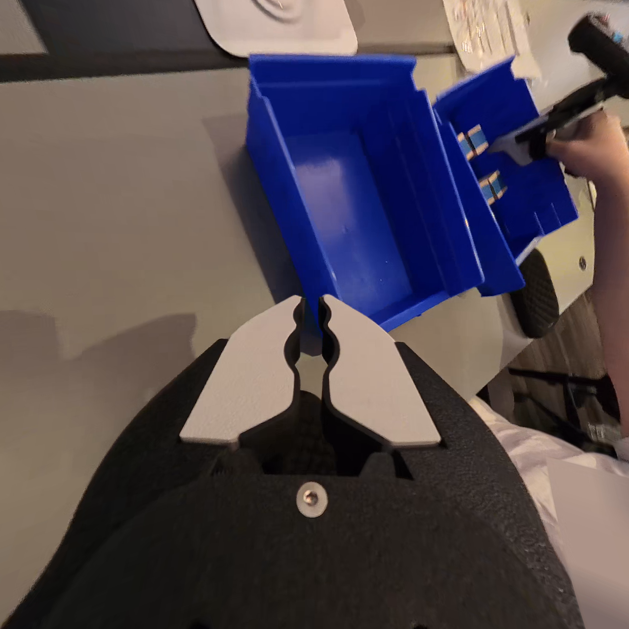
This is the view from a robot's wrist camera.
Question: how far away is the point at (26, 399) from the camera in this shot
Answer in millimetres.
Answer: Roughly 228 millimetres.

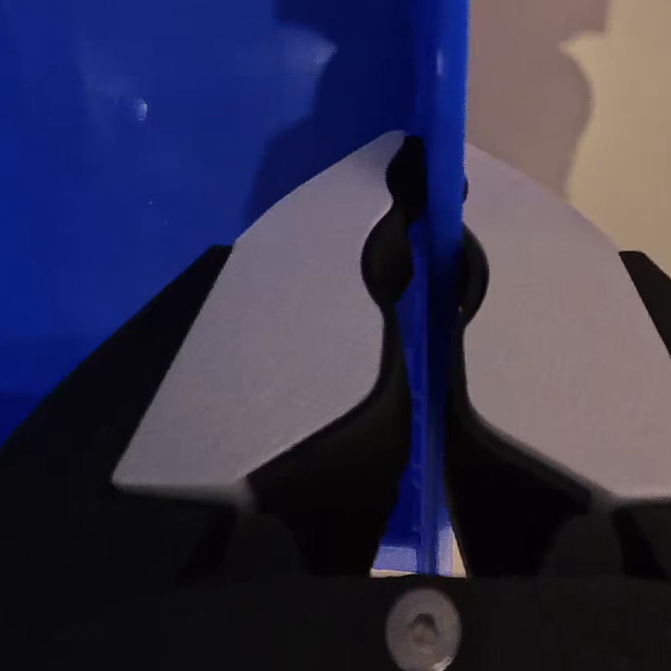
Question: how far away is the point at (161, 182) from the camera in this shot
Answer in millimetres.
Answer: Roughly 211 millimetres.

